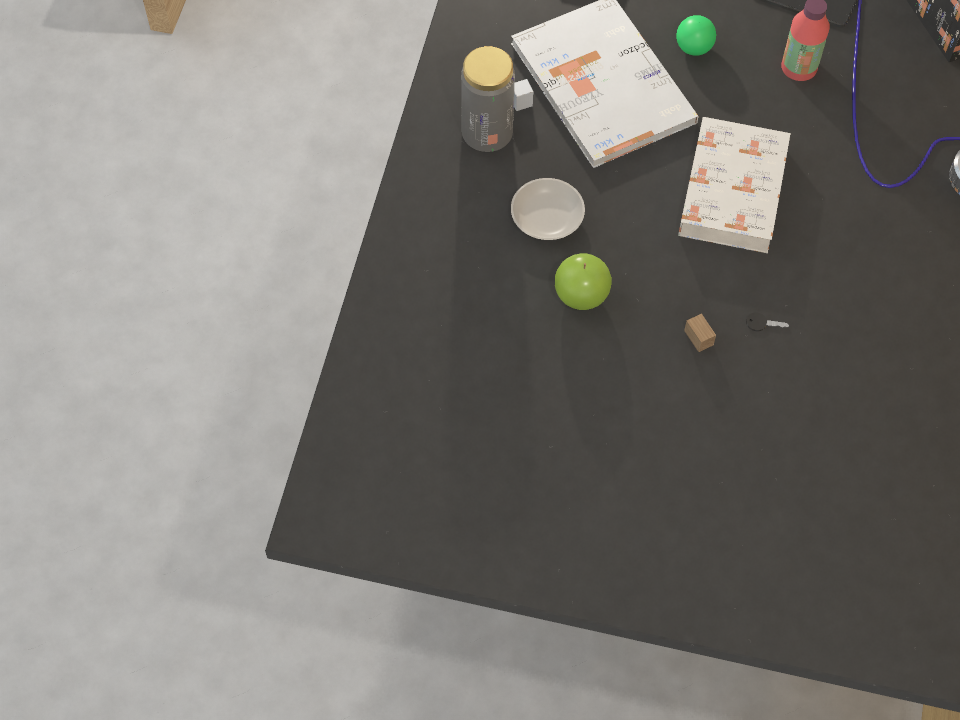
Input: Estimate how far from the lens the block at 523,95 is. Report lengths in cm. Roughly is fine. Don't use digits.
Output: two hundred thirty-four centimetres
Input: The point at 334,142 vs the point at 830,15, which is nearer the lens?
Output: the point at 830,15
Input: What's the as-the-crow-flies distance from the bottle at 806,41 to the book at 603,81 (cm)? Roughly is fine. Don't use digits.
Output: twenty-nine centimetres
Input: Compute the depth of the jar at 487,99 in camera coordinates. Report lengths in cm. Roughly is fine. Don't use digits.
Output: two hundred twenty-two centimetres
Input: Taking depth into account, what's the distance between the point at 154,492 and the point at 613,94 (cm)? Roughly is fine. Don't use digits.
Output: one hundred nine centimetres
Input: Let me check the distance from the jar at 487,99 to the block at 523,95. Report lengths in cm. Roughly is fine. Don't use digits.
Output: thirteen centimetres
